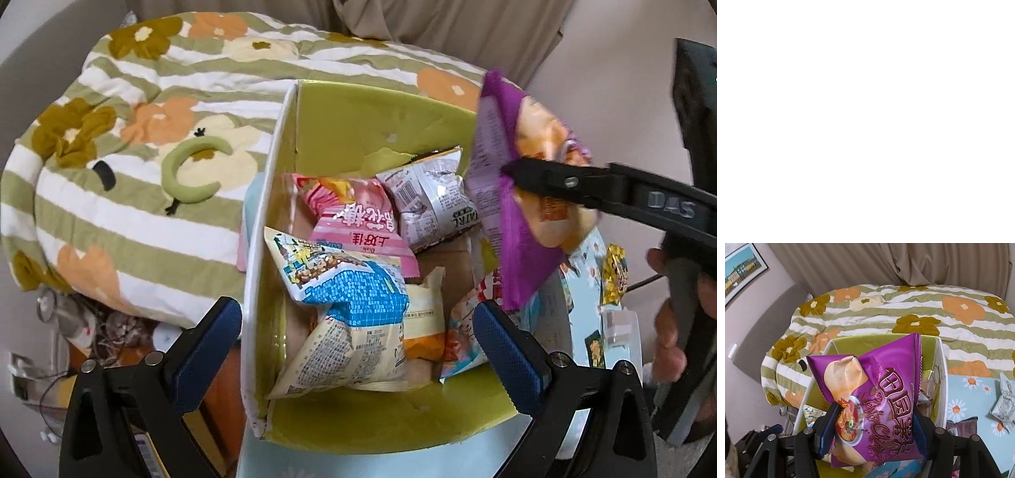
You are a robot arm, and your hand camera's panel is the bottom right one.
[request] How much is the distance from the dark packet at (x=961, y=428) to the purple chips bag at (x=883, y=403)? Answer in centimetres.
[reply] 19.2 centimetres
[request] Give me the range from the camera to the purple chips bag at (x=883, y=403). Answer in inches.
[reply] 3.4 inches
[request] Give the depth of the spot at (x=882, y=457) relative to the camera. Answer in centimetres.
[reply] 8.2 centimetres
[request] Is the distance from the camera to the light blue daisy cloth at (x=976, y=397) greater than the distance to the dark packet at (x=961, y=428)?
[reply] Yes
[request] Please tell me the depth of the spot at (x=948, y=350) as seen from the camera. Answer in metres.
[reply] 0.526 metres
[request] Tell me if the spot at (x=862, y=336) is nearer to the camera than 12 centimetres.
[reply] No
